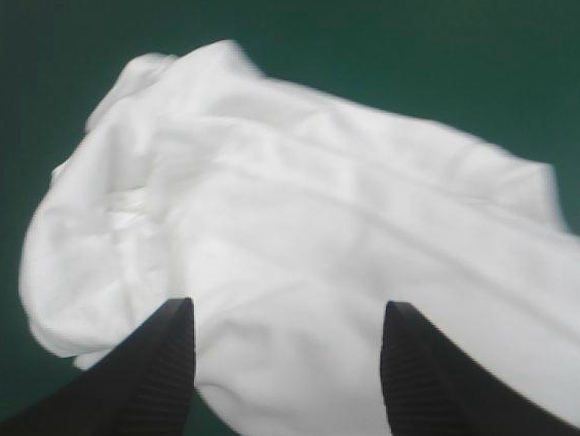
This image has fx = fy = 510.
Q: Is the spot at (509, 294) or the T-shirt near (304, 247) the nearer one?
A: the spot at (509, 294)
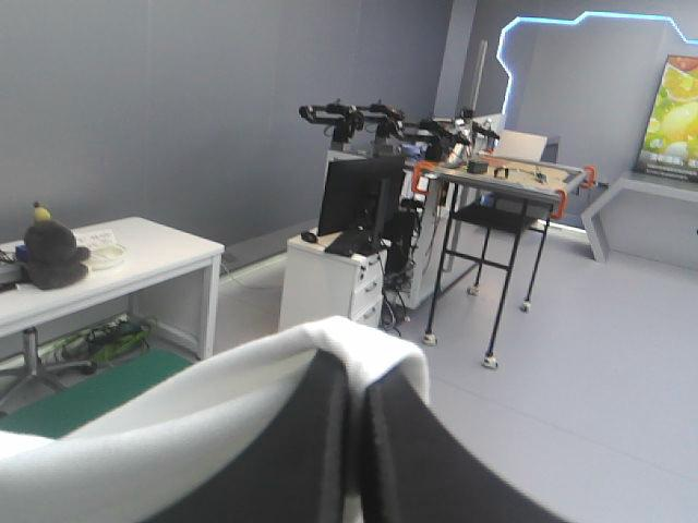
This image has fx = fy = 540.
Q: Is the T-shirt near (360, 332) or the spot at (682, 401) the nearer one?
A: the T-shirt near (360, 332)
